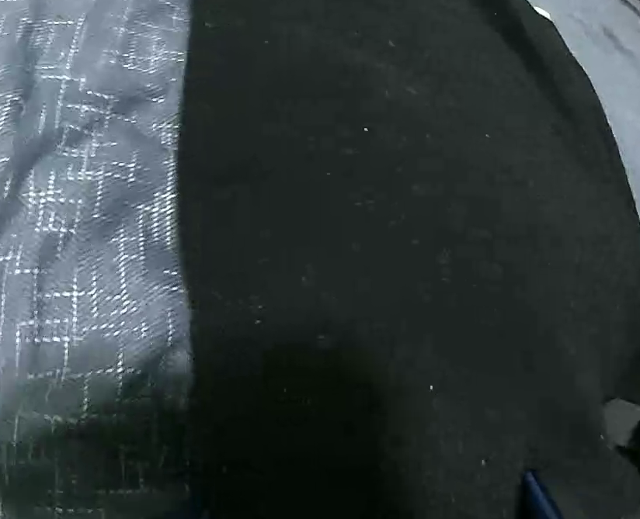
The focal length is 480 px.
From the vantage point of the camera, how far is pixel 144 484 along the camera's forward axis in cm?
9.9

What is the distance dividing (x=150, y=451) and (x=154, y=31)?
0.424ft

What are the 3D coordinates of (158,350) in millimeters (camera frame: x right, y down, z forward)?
(-40, 21, 112)

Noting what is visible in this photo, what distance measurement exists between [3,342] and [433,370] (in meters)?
0.106

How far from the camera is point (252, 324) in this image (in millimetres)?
111

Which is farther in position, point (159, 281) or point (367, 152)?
point (367, 152)

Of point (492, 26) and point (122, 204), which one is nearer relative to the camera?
point (122, 204)

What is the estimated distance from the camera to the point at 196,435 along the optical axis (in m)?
0.106

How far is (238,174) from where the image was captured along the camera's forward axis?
0.425 feet

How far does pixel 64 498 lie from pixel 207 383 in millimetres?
44

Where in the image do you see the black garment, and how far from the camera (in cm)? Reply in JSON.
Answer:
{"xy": [377, 187], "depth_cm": 13.7}

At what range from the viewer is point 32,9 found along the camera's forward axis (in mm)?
123

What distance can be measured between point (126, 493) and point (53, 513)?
0.062 ft

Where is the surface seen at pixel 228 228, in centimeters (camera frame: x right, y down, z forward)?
(-2.4, -0.8, 12.4)

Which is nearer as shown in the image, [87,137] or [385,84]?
[87,137]

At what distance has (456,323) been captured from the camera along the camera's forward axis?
0.413 ft

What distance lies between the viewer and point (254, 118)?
0.136m

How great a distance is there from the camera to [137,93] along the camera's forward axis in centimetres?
13.5
